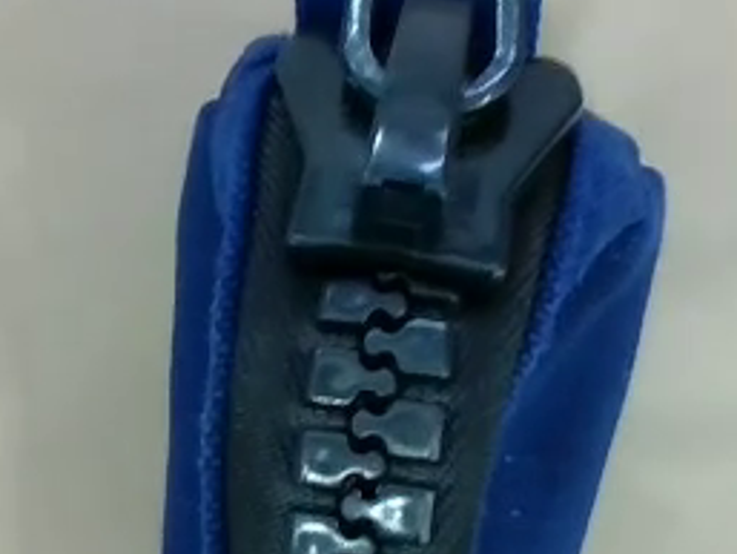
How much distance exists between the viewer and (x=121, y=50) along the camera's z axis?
183mm

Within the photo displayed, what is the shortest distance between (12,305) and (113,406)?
27mm

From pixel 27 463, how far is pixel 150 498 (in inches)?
1.01

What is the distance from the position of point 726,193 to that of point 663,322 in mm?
27

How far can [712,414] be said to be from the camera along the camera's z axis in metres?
0.19

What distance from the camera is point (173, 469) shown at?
188mm

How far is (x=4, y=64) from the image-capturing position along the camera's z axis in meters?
0.18

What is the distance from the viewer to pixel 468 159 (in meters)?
0.11

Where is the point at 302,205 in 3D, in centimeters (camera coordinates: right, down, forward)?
(-0.7, -0.7, 10.4)

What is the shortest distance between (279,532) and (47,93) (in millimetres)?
114

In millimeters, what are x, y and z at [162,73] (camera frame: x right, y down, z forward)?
(-37, -37, 184)

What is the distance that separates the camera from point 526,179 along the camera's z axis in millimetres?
111

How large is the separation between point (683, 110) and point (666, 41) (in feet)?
0.04

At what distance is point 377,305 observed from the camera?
0.335ft

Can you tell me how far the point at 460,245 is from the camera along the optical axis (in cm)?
10.3

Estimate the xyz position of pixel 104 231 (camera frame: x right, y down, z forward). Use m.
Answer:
(-0.049, -0.009, 0.189)

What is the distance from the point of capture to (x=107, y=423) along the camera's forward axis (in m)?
0.19

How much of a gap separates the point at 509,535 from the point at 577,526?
0.01 m
